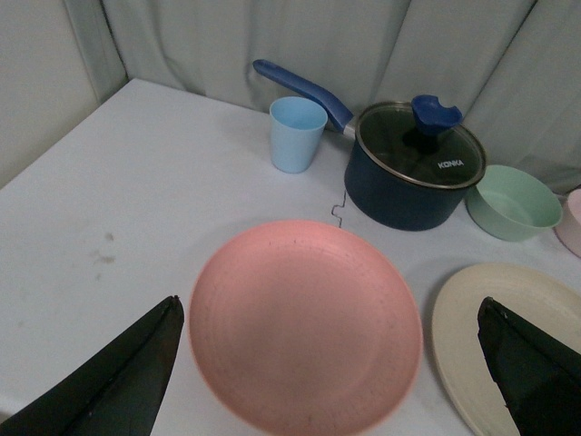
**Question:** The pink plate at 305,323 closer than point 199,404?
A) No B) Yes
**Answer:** A)

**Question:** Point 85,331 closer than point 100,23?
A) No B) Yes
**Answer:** B)

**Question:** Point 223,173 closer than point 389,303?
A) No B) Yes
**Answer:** A)

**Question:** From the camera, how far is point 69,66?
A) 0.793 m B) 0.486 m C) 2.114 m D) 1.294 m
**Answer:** B)

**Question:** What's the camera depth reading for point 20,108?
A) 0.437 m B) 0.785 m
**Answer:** A)

